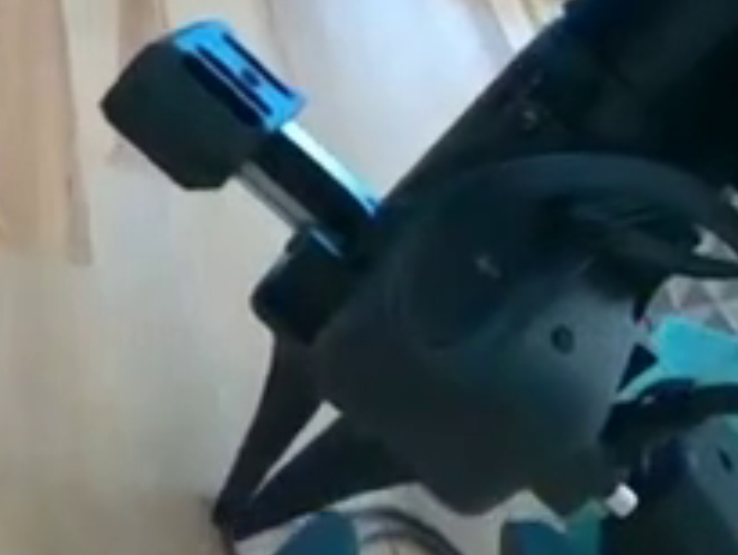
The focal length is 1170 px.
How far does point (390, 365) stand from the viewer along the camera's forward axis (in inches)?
9.62

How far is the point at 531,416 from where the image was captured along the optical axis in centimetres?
23.3

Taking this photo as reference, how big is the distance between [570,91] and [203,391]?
156 mm

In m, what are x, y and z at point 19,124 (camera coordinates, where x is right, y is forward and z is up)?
(-0.109, 0.370, 0.047)

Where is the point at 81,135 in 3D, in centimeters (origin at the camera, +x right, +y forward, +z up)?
(-9.4, 38.6, 4.6)

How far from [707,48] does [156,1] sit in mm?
287

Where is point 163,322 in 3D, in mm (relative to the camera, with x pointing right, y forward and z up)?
(-62, 353, -14)

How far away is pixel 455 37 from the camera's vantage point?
60.5 centimetres

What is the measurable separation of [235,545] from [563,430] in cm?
11.9

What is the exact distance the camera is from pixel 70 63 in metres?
0.406

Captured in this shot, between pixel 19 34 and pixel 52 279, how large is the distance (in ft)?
0.350

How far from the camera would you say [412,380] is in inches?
9.56

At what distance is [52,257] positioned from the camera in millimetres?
342

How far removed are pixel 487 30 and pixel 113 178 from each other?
12.20 inches

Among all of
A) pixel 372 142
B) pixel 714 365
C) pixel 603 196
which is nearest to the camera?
pixel 603 196

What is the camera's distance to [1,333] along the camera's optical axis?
313mm

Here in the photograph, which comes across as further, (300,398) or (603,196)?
(300,398)

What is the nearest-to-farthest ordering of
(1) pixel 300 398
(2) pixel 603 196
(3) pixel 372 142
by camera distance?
(2) pixel 603 196
(1) pixel 300 398
(3) pixel 372 142

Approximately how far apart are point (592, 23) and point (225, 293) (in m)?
0.177

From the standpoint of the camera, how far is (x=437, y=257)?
0.240 m

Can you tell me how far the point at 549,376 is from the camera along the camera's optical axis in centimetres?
23.1
